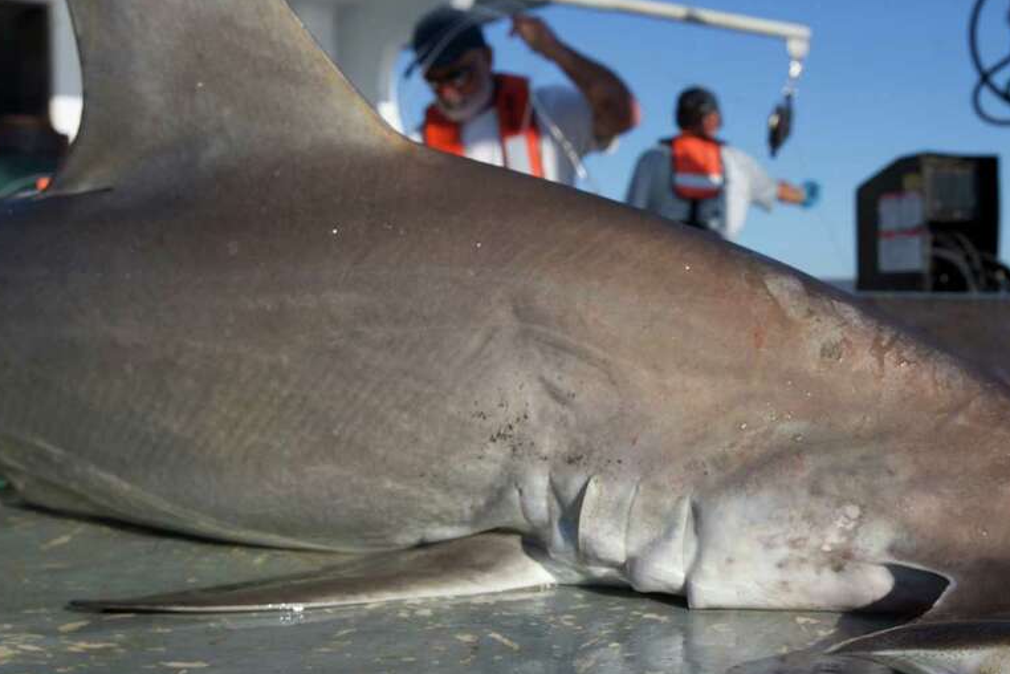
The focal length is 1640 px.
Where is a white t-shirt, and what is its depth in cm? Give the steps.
Position in the image: (554, 133)
Opposite edges: (415, 139), (614, 141)
Apparent size = sqrt((614 - 415)^2 + (141 - 139)^2) = 199 px
Actual size: about 57.8 cm
Distance from the camera = focal length * actual size / apparent size = 1640 * 57.8 / 199 = 476.3 cm
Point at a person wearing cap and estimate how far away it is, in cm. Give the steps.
Position in the image: (513, 101)
Opposite edges: (416, 63), (619, 134)
Apparent size = sqrt((619 - 416)^2 + (134 - 63)^2) = 215 px
Actual size: about 62.5 cm
Distance from the camera = focal length * actual size / apparent size = 1640 * 62.5 / 215 = 476.7 cm
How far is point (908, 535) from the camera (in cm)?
210.2
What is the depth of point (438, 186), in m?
2.280
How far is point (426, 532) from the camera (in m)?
2.245
